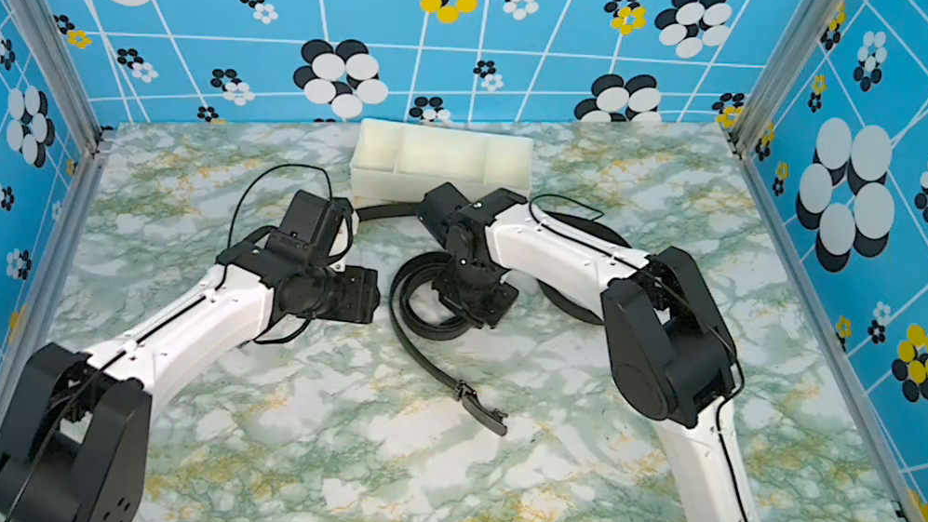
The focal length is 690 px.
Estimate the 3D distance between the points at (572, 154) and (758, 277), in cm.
34.4
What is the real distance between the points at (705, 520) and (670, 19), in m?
0.755
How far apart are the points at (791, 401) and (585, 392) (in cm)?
27.1
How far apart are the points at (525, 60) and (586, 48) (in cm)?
10.2
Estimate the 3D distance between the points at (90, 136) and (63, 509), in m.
0.912
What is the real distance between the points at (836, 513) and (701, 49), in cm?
69.1
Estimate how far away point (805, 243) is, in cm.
110.6
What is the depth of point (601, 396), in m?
0.926
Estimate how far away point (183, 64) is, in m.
1.164
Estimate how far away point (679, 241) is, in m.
1.081
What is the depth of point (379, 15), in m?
1.093
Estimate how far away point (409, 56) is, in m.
1.143
